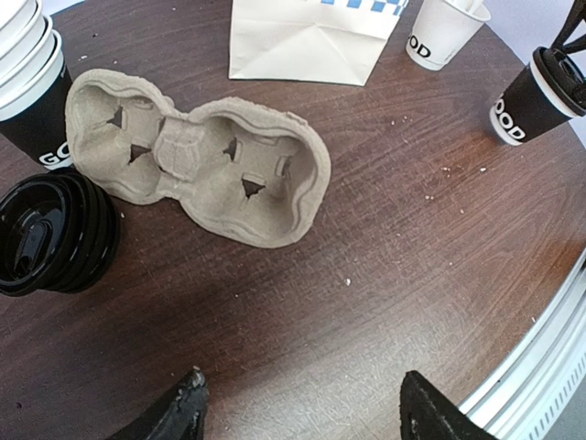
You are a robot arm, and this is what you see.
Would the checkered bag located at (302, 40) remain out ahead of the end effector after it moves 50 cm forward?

No

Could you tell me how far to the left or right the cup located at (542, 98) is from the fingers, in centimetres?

24.4 cm to the right

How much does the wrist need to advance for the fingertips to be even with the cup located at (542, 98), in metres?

0.204 m

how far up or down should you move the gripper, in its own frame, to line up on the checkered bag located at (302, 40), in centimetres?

14.4 cm up

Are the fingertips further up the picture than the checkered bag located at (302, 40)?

No

